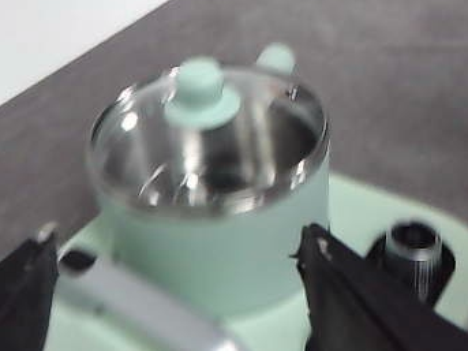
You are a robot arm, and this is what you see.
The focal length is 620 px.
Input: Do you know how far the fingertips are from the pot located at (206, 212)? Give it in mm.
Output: approximately 226 millimetres
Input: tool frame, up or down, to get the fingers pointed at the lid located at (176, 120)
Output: down
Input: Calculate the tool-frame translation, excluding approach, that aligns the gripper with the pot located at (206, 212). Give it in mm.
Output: right by 14 millimetres, down by 110 millimetres
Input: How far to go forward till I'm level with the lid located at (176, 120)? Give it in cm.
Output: approximately 26.1 centimetres
